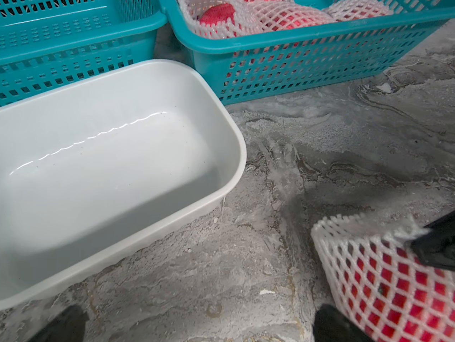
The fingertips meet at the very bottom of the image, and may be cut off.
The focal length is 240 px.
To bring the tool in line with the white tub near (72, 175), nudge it left.
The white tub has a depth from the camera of 0.258m.
